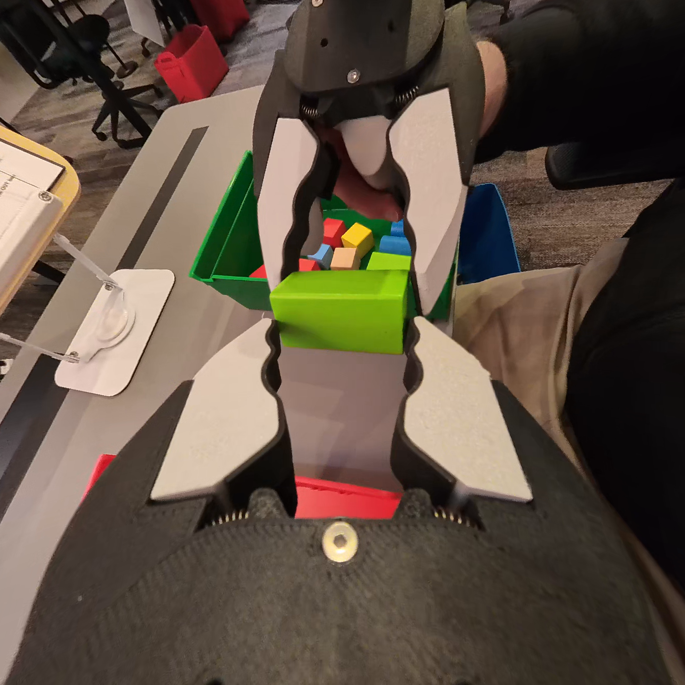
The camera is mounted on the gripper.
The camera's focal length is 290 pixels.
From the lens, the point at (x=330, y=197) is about 16.6 cm away.
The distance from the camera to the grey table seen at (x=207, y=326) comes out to 43.7 cm.
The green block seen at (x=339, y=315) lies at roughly 12.4 cm from the camera.
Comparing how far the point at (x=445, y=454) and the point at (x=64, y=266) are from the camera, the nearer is the point at (x=445, y=454).
